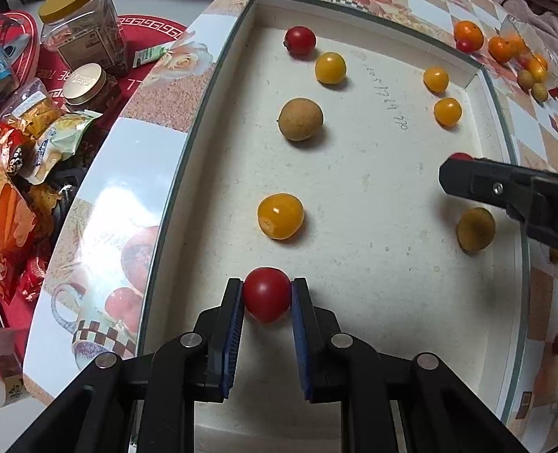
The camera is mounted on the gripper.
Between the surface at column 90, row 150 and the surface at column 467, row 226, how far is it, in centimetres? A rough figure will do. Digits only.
41
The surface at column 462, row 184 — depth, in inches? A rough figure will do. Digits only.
4
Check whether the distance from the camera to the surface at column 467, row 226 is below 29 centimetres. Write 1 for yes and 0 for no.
1
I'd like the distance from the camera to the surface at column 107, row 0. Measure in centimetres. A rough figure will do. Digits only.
27
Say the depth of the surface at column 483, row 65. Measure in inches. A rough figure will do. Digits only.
7
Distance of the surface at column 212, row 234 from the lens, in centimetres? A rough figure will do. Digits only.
14
